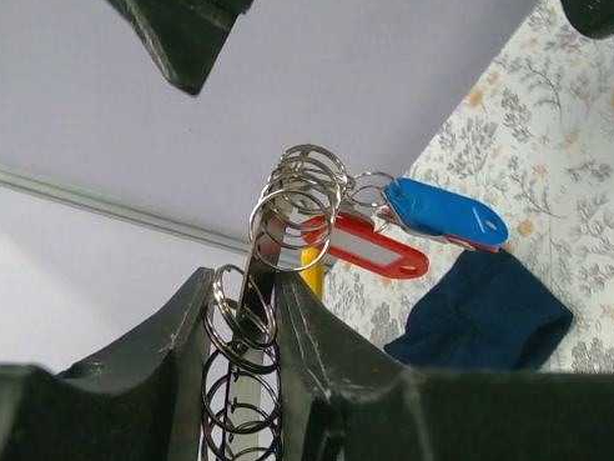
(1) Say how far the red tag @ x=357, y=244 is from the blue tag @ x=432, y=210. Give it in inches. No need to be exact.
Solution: Just about 1in.
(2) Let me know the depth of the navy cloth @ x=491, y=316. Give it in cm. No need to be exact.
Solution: About 50cm.
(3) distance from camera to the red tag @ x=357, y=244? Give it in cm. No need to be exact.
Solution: Looks like 16cm.
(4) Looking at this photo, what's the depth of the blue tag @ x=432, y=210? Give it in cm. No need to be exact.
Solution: Roughly 16cm from the viewpoint.
